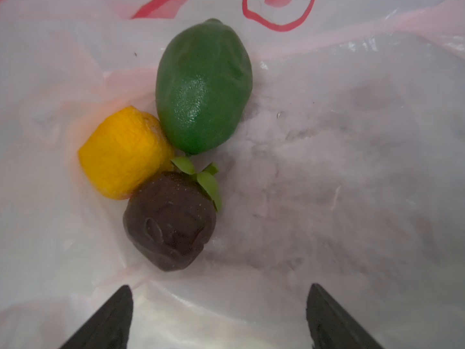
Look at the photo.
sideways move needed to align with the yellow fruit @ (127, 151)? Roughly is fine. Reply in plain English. It's 6 cm left.
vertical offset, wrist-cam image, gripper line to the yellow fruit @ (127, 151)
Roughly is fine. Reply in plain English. 3 cm up in the wrist view.
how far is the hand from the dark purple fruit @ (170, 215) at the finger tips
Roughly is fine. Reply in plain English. About 5 cm from the dark purple fruit @ (170, 215).
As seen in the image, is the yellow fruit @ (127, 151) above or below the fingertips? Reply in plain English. The yellow fruit @ (127, 151) appears above the fingertips in the image.
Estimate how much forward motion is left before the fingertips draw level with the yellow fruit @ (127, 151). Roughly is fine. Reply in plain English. About 7 cm.
